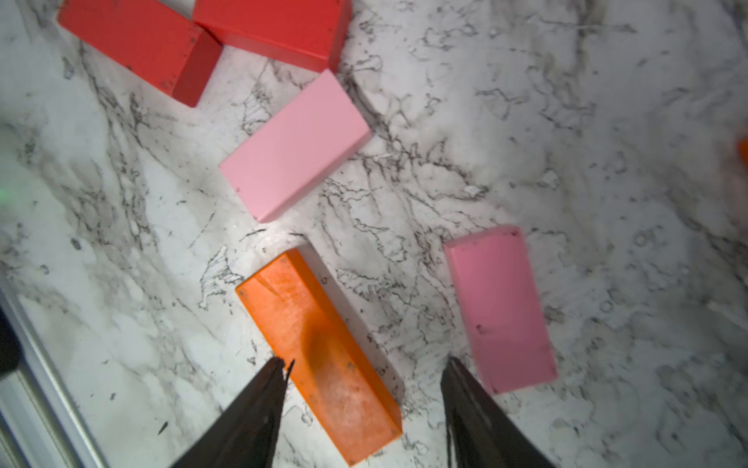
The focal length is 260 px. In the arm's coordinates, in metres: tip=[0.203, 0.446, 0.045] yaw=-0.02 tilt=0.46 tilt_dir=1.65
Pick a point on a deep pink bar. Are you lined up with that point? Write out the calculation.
Deep pink bar: pixel (501, 307)
Where the gripper would land: (371, 342)
Error right in the picture ≈ 0.053 m
Error up in the picture ≈ 0.022 m
Picture right, in the arm's axes = (cos(yaw), sin(yaw)) = (cos(-0.02), sin(-0.02)) = (1.000, -0.020)
Picture up, in the arm's axes = (-sin(yaw), cos(yaw)) = (0.020, 1.000)
Move = error right * picture right + error up * picture up = 0.053 * (1.000, -0.020) + 0.022 * (0.020, 1.000) = (0.053, 0.021) m
Goal = tip + move = (0.203, 0.446) + (0.053, 0.021) = (0.256, 0.467) m
Distance to move = sqrt(0.053^2 + 0.021^2) = 0.057 m
Lined up (within 0.02 m)? 0.057 >= 0.02, so no
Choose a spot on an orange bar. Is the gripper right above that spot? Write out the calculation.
Orange bar: pixel (319, 357)
Where the gripper would land: (371, 342)
Error right in the picture ≈ -0.022 m
Error up in the picture ≈ -0.001 m
Picture right, in the arm's axes = (cos(yaw), sin(yaw)) = (cos(-0.02), sin(-0.02)) = (1.000, -0.020)
Picture up, in the arm's axes = (-sin(yaw), cos(yaw)) = (0.020, 1.000)
Move = error right * picture right + error up * picture up = -0.022 * (1.000, -0.020) + (-0.001) * (0.020, 1.000) = (-0.022, -0.001) m
Goal = tip + move = (0.203, 0.446) + (-0.022, -0.001) = (0.181, 0.445) m
Distance to move = sqrt((-0.022)^2 + (-0.001)^2) = 0.022 m
Lined up (within 0.02 m)? 0.022 >= 0.02, so no
